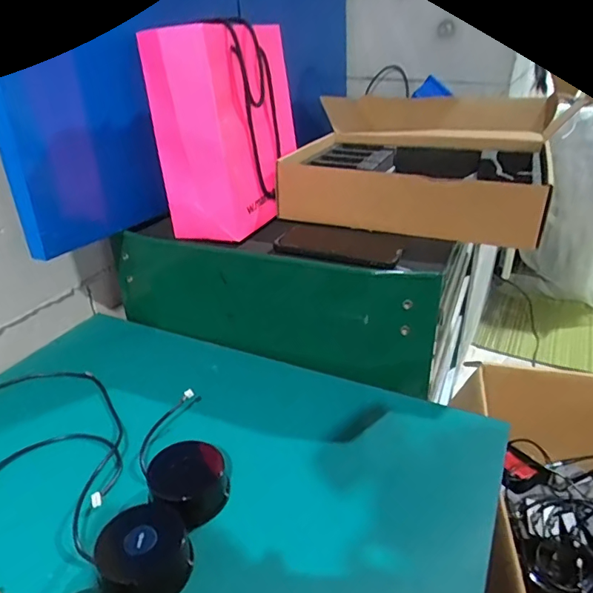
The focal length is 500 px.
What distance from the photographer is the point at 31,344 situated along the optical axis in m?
0.683

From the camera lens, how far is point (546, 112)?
1.039m

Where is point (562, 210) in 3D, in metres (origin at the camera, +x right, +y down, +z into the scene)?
(1.107, -0.355, 2.091)

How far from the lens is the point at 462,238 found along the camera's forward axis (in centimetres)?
70.3

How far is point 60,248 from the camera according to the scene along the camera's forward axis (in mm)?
751

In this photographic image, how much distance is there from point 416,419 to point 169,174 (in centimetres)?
42.7

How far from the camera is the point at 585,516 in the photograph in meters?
0.841

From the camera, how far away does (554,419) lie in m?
0.976

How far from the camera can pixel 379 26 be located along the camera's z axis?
4.164 ft

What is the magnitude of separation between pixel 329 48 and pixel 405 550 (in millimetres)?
1220

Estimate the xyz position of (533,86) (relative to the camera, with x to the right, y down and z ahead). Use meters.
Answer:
(1.061, -0.941, 2.268)

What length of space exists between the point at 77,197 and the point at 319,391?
1.459ft

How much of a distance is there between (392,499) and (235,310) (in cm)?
33.1

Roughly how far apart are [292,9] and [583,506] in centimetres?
123.2

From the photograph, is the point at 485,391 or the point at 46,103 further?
the point at 485,391

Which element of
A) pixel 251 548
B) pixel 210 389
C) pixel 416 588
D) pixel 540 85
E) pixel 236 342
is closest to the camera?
pixel 416 588

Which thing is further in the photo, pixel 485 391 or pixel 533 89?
pixel 533 89

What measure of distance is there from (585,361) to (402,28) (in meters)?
1.648

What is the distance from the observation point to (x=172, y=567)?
399mm

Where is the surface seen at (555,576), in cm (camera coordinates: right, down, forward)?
(42.9, 46.4, 82.3)

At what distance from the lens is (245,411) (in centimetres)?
57.8

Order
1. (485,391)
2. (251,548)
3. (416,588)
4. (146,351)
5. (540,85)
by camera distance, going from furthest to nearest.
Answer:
(540,85)
(485,391)
(146,351)
(251,548)
(416,588)
